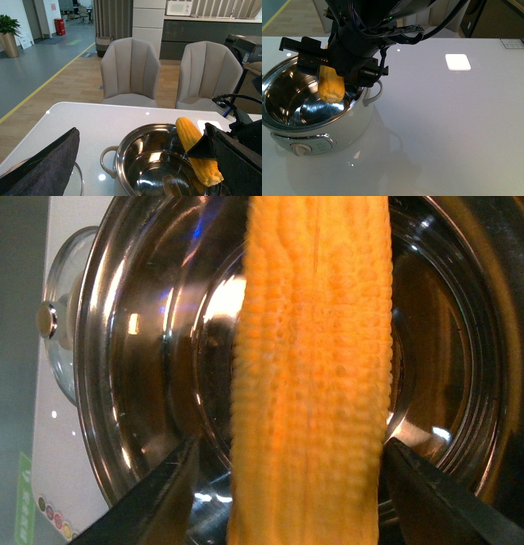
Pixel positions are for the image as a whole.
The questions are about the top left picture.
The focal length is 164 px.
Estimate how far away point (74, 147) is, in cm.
9.3
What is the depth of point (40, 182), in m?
0.064
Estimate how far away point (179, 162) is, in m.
0.445
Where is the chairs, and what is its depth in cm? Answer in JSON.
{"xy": [131, 71], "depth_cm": 144.0}
